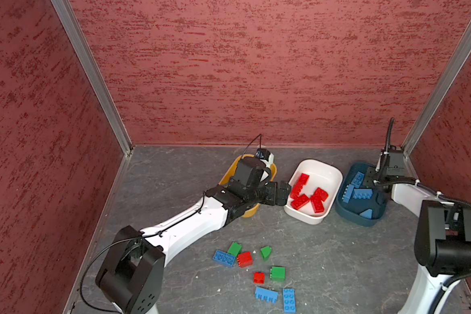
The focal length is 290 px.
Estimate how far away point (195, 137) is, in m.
1.245
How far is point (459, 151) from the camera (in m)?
0.965
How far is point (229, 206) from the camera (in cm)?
61.6
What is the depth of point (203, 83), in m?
1.035
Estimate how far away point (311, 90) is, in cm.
104.6
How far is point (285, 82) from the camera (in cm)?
102.3
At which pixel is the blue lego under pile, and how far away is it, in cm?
(227, 260), 91.0 cm
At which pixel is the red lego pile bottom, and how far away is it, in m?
(245, 259), 0.918 m
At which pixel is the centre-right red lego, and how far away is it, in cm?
(299, 202), 104.4 cm
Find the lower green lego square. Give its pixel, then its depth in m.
(277, 273), 0.877 m
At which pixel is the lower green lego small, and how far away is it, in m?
(266, 252), 0.916 m
